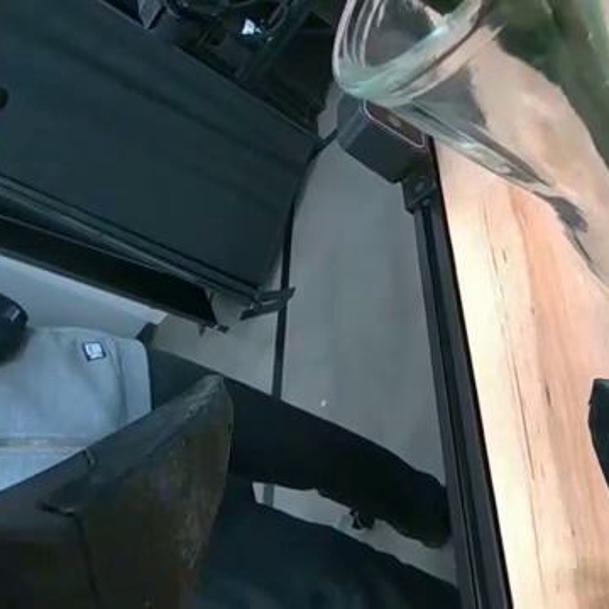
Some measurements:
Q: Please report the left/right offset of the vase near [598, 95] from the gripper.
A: Right: 2.4 centimeters.
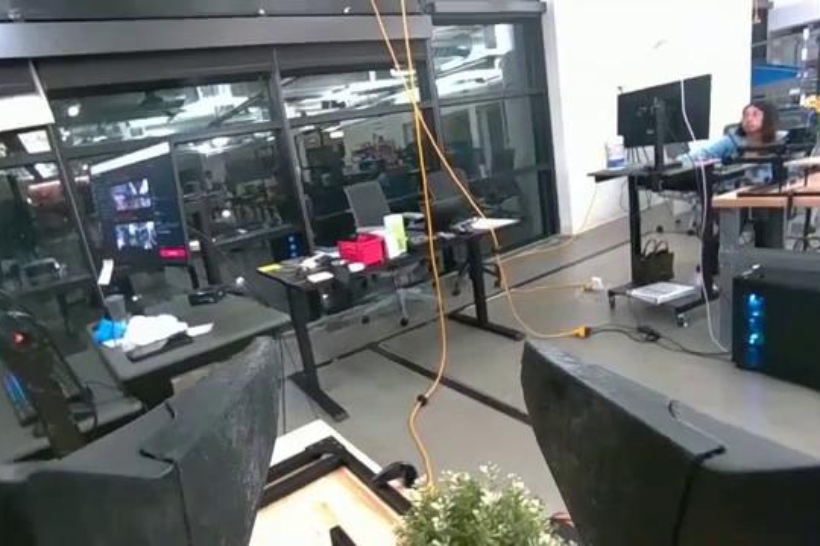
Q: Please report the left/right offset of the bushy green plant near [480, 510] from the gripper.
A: Right: 9.7 centimeters.
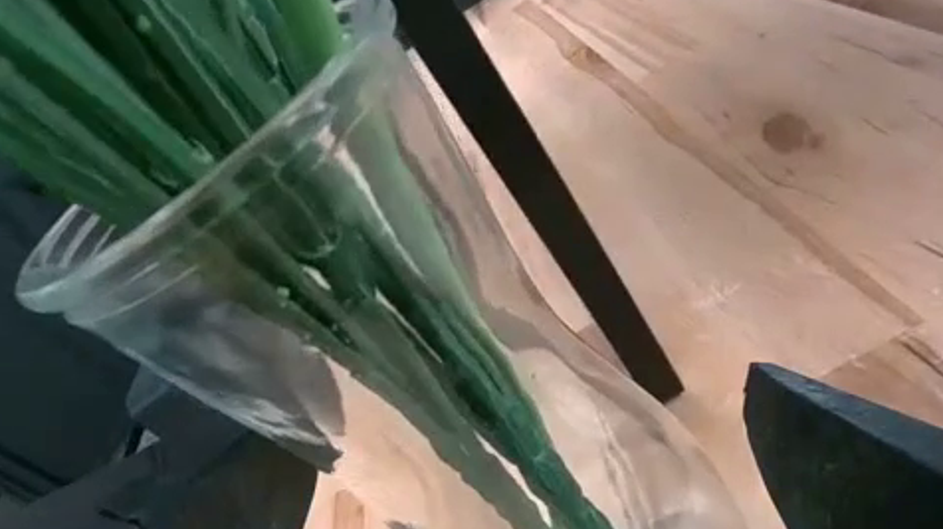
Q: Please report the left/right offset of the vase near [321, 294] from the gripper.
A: Left: 3.0 centimeters.
